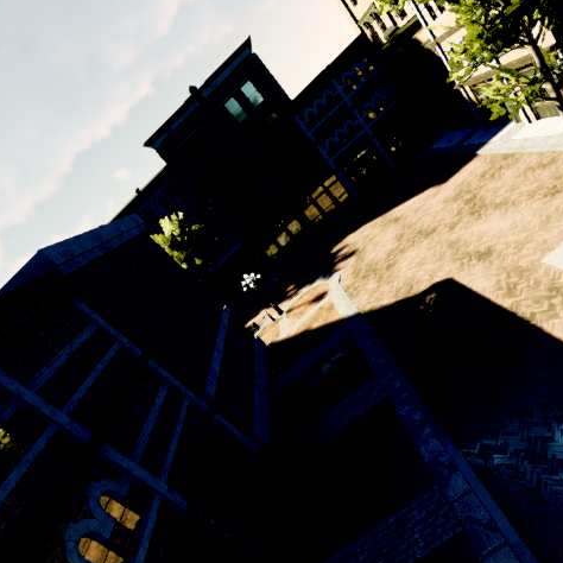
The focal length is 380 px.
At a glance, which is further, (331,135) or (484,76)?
(331,135)

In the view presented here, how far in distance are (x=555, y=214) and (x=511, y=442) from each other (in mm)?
9106

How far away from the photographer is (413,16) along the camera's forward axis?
75.6 ft

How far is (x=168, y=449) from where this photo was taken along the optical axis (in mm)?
10099

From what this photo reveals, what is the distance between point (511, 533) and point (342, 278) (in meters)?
17.2

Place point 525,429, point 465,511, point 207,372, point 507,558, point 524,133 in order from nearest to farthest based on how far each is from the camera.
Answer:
point 507,558
point 465,511
point 525,429
point 207,372
point 524,133

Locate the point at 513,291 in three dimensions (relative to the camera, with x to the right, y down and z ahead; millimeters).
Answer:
(7435, 362, 11778)

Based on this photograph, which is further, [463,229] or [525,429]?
[463,229]

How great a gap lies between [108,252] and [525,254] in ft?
51.5

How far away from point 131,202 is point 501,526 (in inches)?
1465

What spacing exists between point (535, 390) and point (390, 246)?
13685mm

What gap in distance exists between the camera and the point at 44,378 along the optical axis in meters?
8.73

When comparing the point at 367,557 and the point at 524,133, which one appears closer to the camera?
the point at 367,557

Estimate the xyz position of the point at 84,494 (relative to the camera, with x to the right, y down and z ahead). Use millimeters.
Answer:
(-3859, 4230, 7387)

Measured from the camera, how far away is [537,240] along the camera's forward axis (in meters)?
12.9

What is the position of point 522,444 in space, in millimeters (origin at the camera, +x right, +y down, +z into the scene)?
(5354, 3649, 7921)

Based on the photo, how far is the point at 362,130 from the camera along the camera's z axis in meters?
32.5

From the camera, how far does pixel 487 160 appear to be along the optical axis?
68.8 feet

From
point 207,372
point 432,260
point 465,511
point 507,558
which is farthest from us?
point 432,260

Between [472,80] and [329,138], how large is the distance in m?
12.6

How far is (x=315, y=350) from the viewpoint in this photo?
1807cm

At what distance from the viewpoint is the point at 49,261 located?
1199cm

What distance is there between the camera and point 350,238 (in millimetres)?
27911
